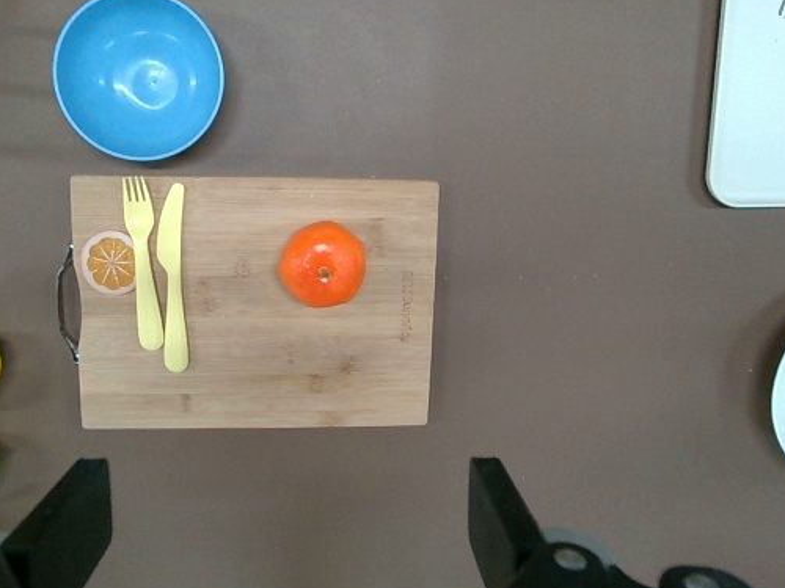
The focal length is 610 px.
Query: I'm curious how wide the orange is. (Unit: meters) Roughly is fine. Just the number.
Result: 0.07
